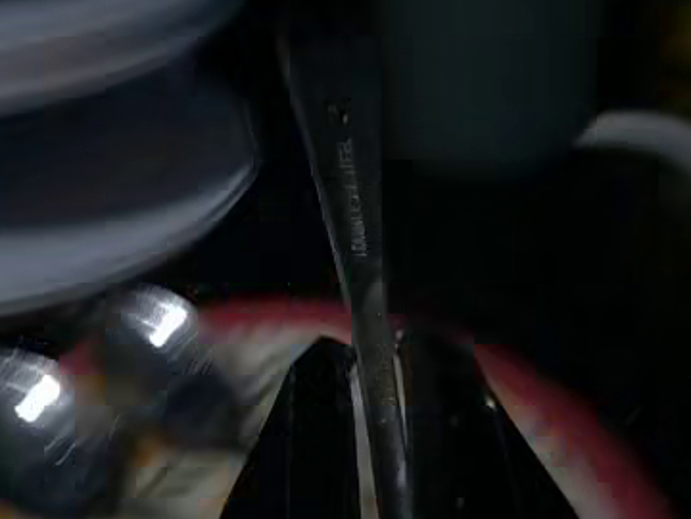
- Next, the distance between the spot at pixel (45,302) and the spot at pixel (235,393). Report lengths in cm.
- Just about 9.7 cm.
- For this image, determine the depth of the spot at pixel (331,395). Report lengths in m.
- 0.090 m or so.
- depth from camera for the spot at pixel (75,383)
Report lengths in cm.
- The spot at pixel (75,383) sits about 27.1 cm away.
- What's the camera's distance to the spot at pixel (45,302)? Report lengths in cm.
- Roughly 30.1 cm from the viewpoint.
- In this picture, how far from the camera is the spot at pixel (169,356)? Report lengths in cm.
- 23.9 cm or so.
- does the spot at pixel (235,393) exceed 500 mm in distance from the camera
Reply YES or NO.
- NO
